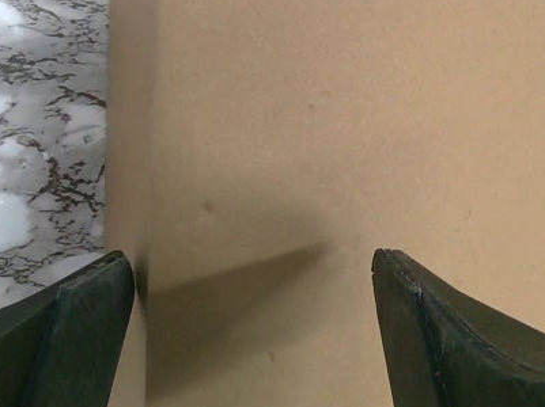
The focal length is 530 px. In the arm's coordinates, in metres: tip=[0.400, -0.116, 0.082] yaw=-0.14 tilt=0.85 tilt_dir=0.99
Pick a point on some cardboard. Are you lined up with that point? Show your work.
Cardboard: pixel (374, 49)
Spot straight below the gripper: (251, 261)
Gap right in the image ≈ 0.039 m
Gap up in the image ≈ 0.060 m
Image right, in the arm's axes = (cos(yaw), sin(yaw)) = (cos(-0.14), sin(-0.14)) = (0.990, -0.140)
Image up, in the arm's axes = (-sin(yaw), cos(yaw)) = (0.140, 0.990)
Move = gap right · image right + gap up · image up = 0.039 · (0.990, -0.140) + 0.060 · (0.140, 0.990) = (0.047, 0.054) m
Goal = tip + move = (0.400, -0.116) + (0.047, 0.054) = (0.447, -0.062) m
Distance to move = √(0.047² + 0.054²) = 0.072 m
Lined up (within 0.02 m)? 0.072 ≥ 0.02, so no
